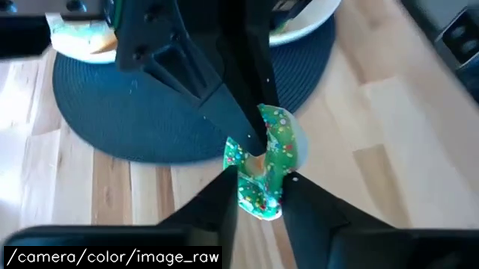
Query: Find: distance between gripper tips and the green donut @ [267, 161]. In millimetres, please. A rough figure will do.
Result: Something like 8 mm.
